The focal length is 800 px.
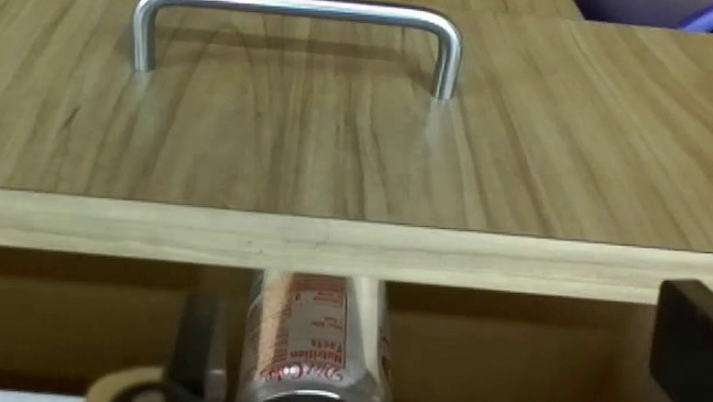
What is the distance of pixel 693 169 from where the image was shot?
0.275 metres

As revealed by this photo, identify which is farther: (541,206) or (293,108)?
(293,108)

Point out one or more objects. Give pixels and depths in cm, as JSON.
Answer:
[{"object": "metal handle", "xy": [298, 6], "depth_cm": 27.5}, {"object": "silver Diet Coke can", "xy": [311, 347], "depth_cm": 28.1}]

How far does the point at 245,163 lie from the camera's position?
244 mm

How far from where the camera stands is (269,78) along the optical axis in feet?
0.946

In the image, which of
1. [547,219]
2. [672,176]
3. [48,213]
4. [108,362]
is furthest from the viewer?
[108,362]

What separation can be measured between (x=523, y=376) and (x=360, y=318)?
14.5 centimetres

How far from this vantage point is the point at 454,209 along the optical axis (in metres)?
0.240

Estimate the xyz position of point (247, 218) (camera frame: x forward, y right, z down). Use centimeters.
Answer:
(22.6, -3.1, 0.5)

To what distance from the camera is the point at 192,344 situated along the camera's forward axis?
13.2 cm

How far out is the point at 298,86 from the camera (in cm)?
28.7

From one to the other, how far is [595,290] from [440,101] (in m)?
0.088

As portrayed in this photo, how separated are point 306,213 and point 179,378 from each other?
0.111 meters

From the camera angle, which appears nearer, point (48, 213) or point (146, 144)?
point (48, 213)

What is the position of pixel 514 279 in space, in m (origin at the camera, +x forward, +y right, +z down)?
(0.238, 0.046, 0.023)

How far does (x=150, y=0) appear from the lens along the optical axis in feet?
0.880

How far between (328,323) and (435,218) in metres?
0.076

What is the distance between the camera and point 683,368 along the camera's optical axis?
6.09 inches
